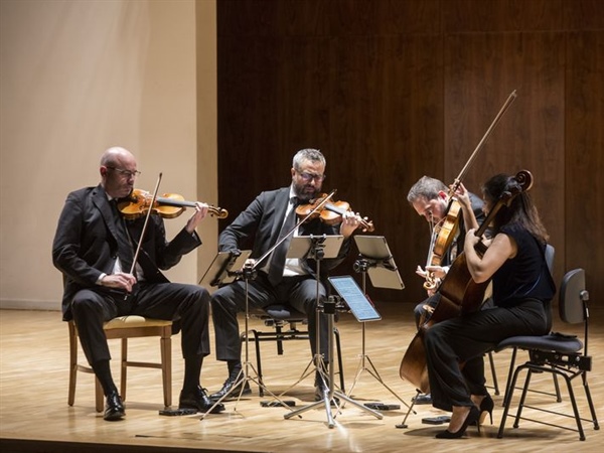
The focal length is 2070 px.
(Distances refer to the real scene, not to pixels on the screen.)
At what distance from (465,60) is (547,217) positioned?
1449mm

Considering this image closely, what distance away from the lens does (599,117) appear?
16575 millimetres

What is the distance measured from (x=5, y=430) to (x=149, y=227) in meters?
1.63

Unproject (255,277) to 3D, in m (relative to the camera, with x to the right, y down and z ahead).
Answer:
(-0.21, 0.23, 9.22)

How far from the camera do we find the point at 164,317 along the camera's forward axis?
923cm

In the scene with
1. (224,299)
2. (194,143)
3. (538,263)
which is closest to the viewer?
(538,263)

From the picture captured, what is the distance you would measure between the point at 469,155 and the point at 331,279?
27.1 feet

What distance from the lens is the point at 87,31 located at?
16.0 meters

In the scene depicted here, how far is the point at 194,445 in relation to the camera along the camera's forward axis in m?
7.37

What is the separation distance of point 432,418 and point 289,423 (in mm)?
597

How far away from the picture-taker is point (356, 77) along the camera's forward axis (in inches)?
687

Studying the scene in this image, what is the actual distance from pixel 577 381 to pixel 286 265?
5.49 feet

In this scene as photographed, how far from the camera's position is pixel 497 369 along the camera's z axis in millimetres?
11306

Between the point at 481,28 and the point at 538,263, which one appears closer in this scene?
the point at 538,263

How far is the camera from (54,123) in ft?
53.3

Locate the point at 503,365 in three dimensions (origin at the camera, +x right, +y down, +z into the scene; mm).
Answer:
(1126, 778, 11574)

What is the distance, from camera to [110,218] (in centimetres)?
936

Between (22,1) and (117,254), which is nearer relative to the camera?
(117,254)

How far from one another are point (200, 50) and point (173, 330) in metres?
6.24

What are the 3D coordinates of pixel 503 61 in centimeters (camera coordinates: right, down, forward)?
(164, -133, 1682)

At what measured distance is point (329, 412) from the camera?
8589mm

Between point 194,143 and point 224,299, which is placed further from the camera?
point 194,143

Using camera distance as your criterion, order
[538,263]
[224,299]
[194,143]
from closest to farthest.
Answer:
[538,263], [224,299], [194,143]
